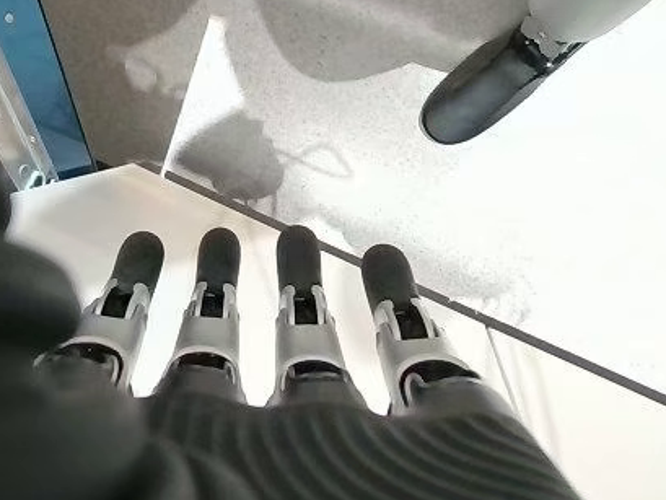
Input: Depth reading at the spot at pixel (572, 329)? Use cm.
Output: 57.4
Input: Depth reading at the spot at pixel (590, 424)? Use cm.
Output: 45.0
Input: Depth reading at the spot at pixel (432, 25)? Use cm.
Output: 49.2
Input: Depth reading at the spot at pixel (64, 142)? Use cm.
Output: 35.8
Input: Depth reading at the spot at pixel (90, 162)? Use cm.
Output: 39.8
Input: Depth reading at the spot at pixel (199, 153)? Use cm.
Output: 57.4
